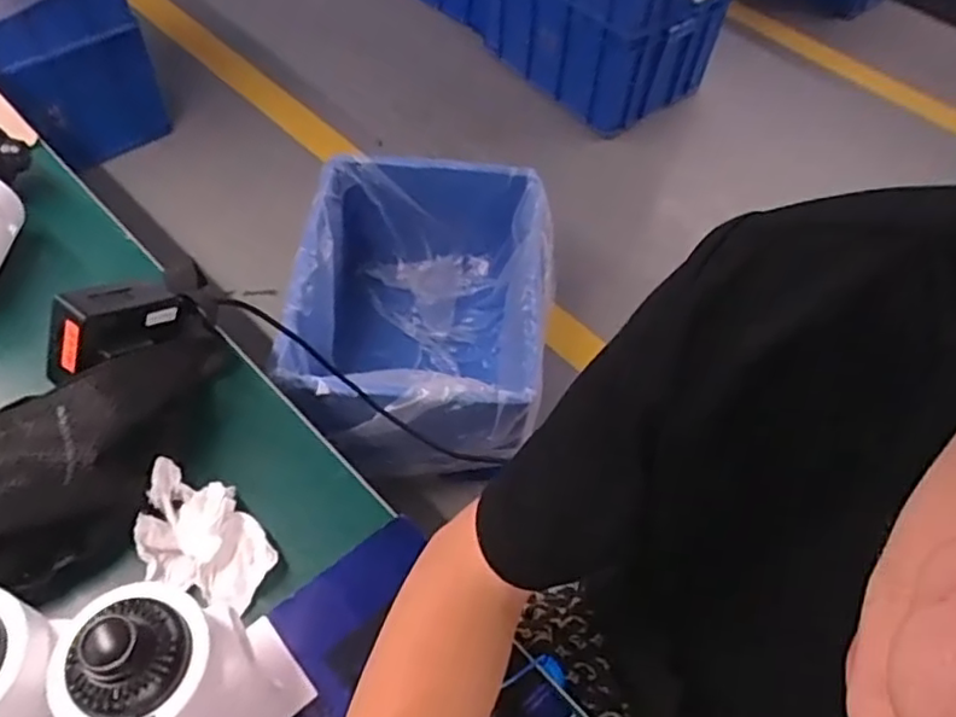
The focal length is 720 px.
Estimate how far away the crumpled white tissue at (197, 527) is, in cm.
47.5
